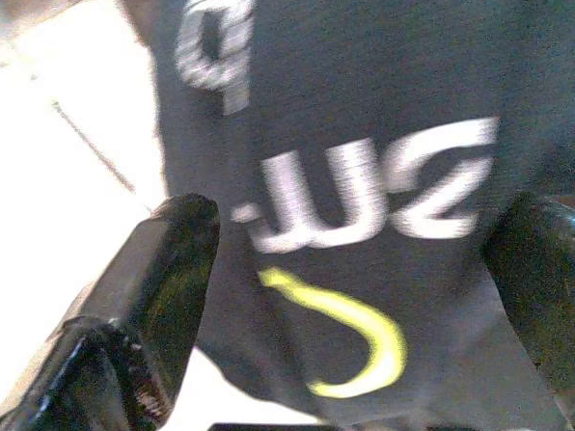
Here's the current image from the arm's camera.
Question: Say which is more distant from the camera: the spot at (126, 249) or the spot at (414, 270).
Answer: The spot at (414, 270)

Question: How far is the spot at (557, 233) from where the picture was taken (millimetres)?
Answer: 71 millimetres

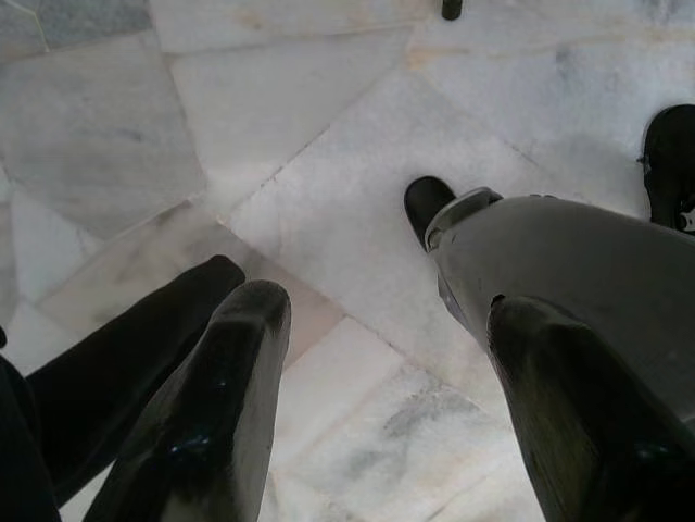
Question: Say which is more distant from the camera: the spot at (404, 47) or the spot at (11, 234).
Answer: The spot at (11, 234)

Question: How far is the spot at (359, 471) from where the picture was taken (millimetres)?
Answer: 712 millimetres

